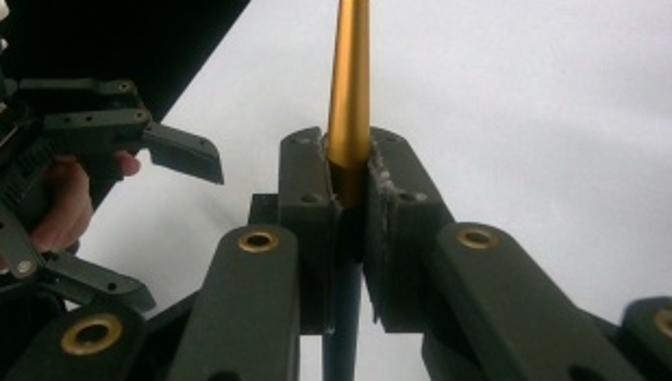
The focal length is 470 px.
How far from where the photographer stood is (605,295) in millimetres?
162

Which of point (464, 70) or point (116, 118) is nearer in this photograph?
point (116, 118)

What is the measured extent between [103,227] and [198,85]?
161 mm

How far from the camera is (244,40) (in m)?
0.438

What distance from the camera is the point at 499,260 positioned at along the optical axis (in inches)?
2.85

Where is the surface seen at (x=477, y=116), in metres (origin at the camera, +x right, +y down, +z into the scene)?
(0.068, -0.036, 0.232)

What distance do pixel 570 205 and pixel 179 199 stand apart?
11.08 inches

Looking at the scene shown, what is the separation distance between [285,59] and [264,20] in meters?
0.087

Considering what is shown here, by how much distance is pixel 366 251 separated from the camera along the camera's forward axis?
0.101m

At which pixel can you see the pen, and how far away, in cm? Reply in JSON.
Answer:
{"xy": [346, 62], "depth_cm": 10.1}

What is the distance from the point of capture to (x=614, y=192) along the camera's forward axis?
0.578ft

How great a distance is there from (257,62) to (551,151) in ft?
0.897

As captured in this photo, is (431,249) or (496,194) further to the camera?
(496,194)

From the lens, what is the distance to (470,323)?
6.6 centimetres

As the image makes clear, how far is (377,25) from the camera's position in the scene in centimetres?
32.3

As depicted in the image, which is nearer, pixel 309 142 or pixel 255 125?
pixel 309 142

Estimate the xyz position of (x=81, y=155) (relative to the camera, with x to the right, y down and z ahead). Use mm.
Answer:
(-132, -18, 236)

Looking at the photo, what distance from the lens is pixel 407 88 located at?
27.2 cm
